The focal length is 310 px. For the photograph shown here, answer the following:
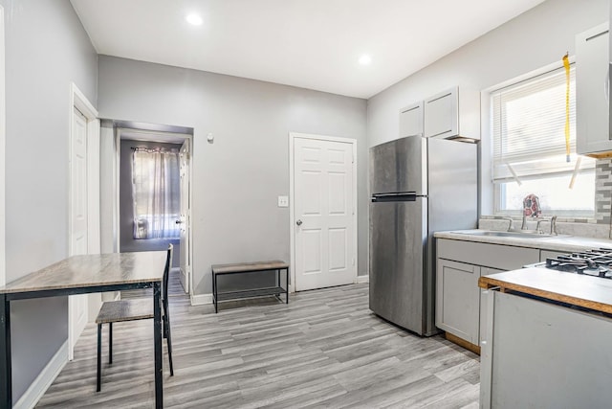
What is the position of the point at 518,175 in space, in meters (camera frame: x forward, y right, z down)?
(2.75, 1.91, -0.26)

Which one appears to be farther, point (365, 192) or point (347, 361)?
point (365, 192)

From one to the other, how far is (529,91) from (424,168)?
3.82 ft

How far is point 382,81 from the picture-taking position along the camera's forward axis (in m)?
3.96

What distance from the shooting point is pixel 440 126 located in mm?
3004

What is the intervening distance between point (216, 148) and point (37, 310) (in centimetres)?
231

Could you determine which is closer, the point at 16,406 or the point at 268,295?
the point at 16,406

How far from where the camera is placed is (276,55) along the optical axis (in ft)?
10.7

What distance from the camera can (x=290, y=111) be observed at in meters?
4.07

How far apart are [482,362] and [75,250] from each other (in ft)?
9.74

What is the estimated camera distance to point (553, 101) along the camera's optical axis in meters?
2.51

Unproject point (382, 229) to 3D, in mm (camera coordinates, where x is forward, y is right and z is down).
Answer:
(2975, 745, 240)

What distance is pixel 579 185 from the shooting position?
2.35m

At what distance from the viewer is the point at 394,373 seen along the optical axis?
6.87ft

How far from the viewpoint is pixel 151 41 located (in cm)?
299

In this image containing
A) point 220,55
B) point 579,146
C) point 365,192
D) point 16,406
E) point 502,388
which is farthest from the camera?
point 365,192

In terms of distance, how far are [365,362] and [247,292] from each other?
177 centimetres

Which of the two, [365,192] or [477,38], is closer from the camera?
[477,38]

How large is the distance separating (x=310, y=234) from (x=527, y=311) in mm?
3204

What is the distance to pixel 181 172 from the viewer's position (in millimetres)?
4527

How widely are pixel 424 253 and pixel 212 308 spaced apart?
233 cm

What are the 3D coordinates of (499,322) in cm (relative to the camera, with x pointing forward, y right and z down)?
(112, 70, 43)

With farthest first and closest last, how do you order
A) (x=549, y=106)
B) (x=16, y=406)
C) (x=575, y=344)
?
1. (x=549, y=106)
2. (x=16, y=406)
3. (x=575, y=344)
